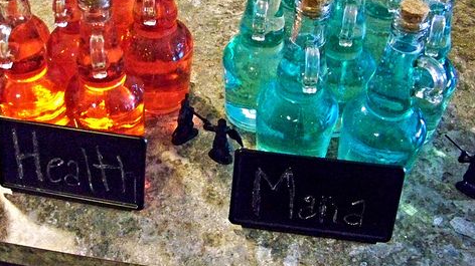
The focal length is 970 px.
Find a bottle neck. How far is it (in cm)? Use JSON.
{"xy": [396, 72], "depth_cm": 71.1}
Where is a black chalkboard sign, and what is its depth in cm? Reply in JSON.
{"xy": [314, 195], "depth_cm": 72.3}
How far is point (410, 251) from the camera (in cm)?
73.0
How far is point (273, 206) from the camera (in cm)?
73.2
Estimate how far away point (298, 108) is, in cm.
74.3
